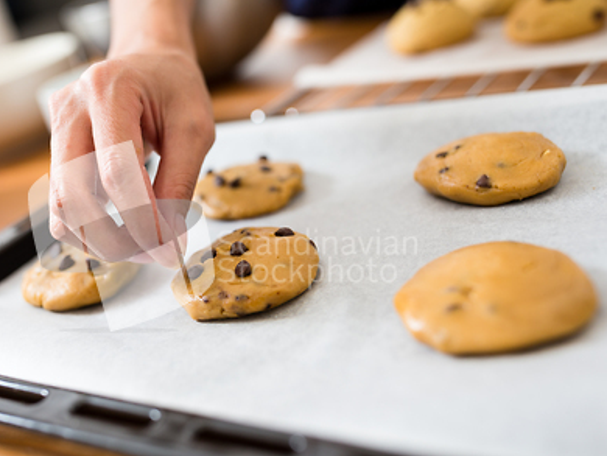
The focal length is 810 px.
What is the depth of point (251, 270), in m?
0.39
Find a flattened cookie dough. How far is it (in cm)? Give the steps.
Position in the image: (495, 299)
Edges: (396, 307), (595, 291)
Size in pixels = √((595 − 396)² + (307 − 291)²) = 200 px
Actual size ≈ 7.8 cm
Depth = focal length × actual size / size in pixels = 810 × 7.8 / 200 = 31.6 cm
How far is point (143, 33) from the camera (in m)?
0.45
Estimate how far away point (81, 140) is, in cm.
36.7
